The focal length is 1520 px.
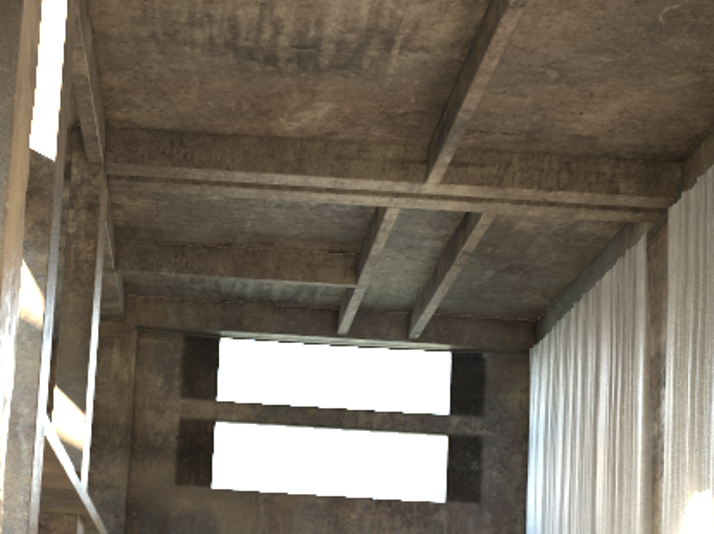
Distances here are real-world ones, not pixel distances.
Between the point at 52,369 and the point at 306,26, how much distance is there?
13446 millimetres

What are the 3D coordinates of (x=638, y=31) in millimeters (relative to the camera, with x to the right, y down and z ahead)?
(3196, -2636, 18398)

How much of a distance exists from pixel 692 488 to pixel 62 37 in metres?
10.4

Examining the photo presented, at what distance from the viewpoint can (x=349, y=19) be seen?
1824 centimetres

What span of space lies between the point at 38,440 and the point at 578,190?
1087 centimetres

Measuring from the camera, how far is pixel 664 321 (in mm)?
22433

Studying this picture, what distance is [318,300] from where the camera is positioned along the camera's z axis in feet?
99.1

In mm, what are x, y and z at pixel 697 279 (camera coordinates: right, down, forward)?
(4449, 214, 20634)

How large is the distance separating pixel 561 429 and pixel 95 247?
32.6 feet

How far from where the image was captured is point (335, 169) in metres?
21.8

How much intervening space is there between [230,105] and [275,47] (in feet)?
6.52

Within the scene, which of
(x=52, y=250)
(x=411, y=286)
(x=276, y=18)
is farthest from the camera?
(x=411, y=286)

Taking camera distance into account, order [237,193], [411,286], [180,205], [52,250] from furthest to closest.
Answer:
[411,286], [180,205], [237,193], [52,250]

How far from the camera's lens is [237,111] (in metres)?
21.0

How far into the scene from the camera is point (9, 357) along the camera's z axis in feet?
22.3

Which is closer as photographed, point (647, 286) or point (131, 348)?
point (647, 286)

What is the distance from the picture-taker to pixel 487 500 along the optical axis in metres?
30.3

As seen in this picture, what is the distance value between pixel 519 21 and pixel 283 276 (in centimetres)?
971

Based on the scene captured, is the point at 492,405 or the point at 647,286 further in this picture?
the point at 492,405

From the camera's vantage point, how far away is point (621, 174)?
875 inches

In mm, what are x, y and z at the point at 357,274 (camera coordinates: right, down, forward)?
(4, 152, 26969)

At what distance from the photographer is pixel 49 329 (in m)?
13.8

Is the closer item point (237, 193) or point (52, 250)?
point (52, 250)
